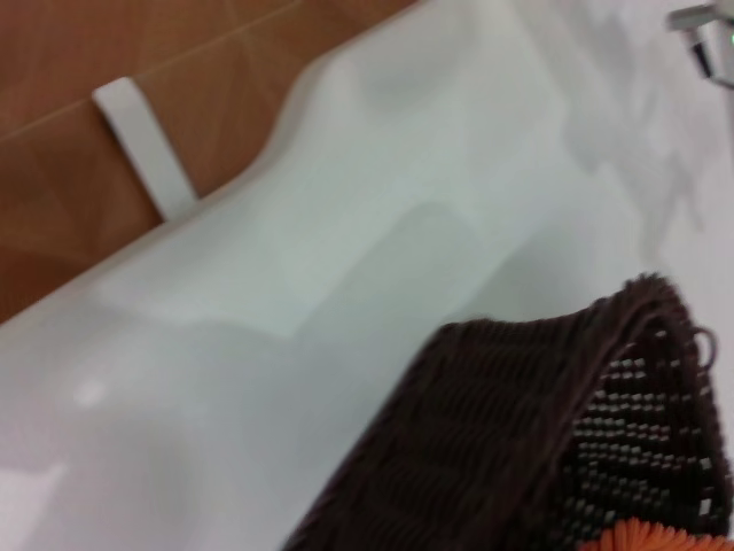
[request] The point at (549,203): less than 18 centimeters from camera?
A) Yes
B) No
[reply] B
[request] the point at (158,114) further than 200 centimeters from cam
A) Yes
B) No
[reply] B
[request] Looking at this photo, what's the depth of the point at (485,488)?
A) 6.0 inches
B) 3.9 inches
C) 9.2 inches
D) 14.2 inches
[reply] C
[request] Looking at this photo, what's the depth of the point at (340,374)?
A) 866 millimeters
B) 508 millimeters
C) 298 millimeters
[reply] C
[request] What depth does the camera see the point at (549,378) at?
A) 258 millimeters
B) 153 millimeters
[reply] A
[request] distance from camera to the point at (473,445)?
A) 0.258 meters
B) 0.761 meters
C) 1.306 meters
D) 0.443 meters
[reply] A
